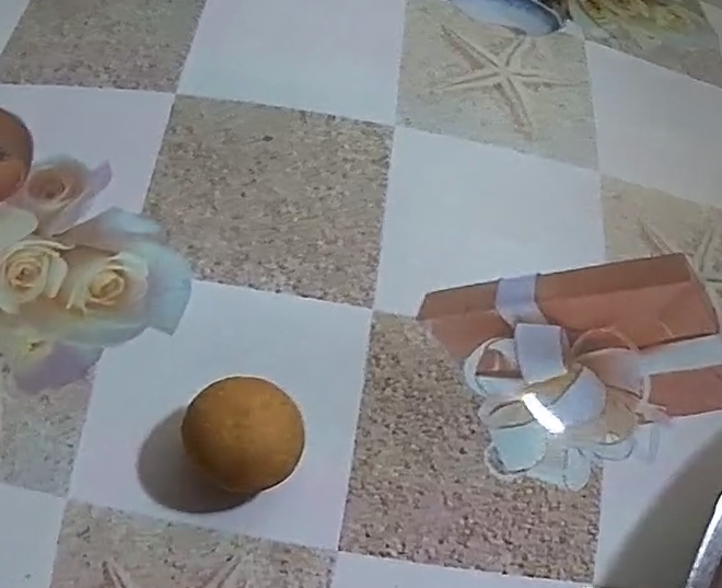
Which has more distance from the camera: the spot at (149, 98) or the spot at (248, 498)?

The spot at (149, 98)

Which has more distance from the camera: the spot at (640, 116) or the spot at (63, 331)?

The spot at (640, 116)

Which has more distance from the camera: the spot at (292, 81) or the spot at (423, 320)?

The spot at (292, 81)

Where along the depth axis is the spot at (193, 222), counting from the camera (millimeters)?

181 mm

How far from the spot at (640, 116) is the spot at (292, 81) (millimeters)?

121 mm

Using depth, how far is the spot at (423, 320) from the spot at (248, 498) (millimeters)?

65 mm

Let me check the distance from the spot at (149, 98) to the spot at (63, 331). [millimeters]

80 mm

